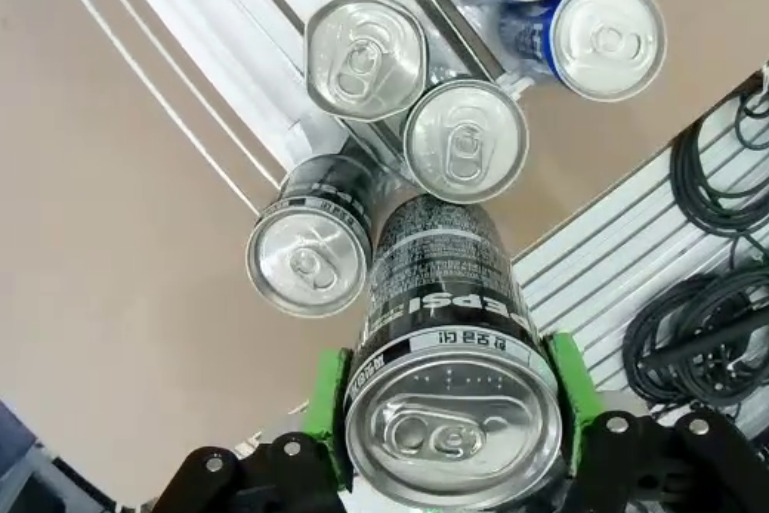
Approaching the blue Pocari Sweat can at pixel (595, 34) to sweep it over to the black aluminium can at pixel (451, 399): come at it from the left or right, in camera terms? right
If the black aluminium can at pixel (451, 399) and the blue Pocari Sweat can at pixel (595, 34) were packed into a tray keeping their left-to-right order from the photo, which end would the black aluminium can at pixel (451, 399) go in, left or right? left
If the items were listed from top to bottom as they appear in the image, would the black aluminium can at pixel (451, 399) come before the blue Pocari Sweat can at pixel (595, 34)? no
